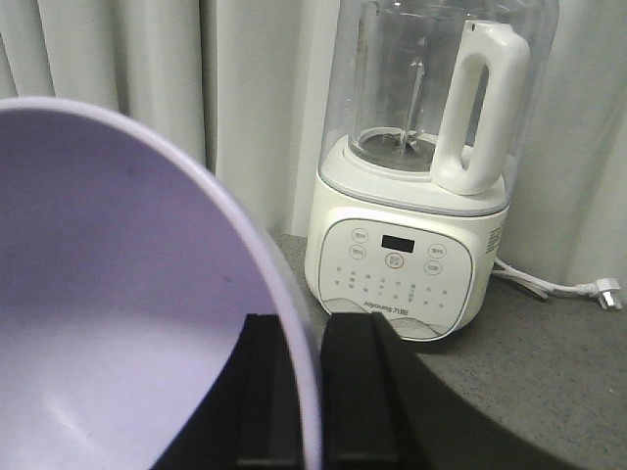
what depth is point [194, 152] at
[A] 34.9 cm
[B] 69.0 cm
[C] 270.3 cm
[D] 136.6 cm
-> B
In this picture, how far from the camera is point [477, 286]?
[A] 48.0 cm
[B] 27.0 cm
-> A
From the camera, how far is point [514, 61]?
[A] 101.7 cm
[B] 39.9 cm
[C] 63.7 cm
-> B
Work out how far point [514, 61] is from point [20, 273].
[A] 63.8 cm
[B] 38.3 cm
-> B
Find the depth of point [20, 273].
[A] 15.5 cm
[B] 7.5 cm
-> A
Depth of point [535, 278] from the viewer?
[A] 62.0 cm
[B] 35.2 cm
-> A
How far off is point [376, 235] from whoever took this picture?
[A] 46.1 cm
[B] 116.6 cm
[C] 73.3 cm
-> A
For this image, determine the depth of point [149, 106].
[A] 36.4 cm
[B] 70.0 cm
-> B
